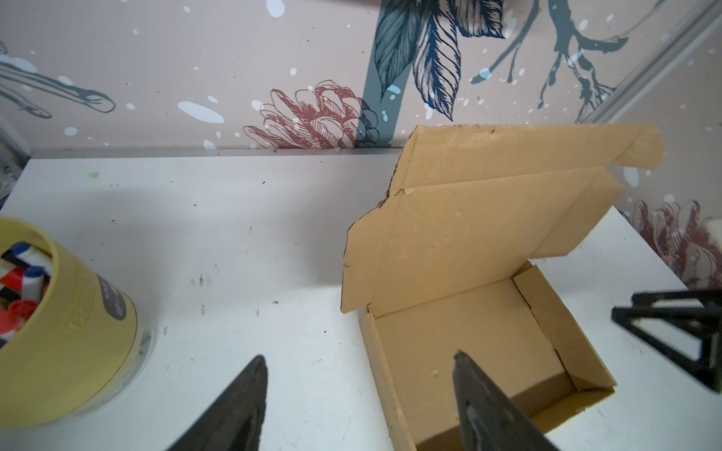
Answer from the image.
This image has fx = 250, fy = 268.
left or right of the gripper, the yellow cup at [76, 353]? Left
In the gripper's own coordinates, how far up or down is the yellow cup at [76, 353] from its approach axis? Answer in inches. 3 in down
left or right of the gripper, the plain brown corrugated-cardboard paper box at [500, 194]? Right
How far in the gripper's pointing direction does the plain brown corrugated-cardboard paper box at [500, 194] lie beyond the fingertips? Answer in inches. 7 in
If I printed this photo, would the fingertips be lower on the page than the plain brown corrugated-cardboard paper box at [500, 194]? Yes
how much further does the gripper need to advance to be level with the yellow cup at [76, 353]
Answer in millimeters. 63 mm
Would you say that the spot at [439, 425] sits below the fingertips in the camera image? Yes
